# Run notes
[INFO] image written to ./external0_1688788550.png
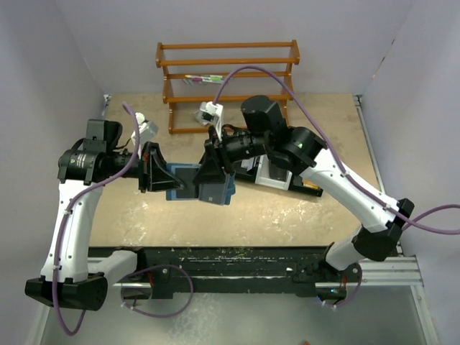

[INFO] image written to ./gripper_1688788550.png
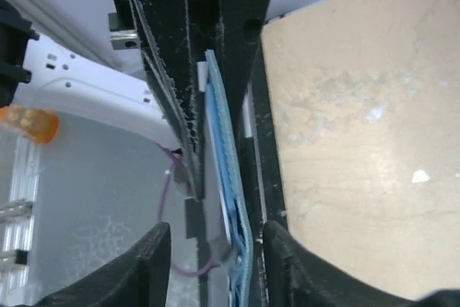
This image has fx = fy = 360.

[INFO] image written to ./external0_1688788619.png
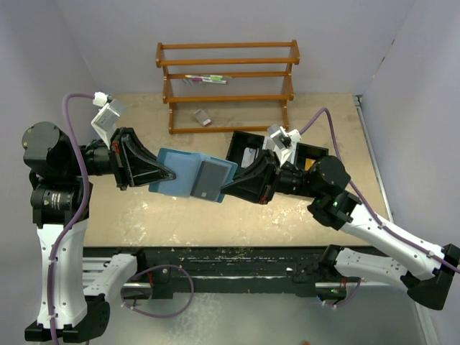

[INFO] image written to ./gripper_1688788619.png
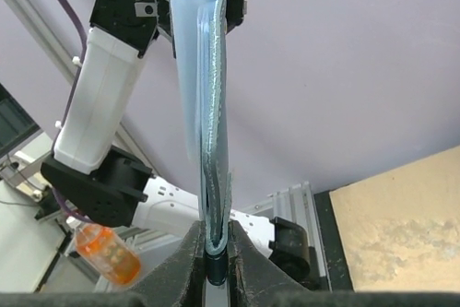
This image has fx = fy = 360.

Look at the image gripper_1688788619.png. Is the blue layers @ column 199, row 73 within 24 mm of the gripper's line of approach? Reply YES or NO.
NO
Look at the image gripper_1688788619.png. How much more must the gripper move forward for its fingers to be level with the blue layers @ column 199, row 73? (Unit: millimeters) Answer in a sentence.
It's 31 mm.
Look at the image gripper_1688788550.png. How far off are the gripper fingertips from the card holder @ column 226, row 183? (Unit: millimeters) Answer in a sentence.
That's about 27 mm.
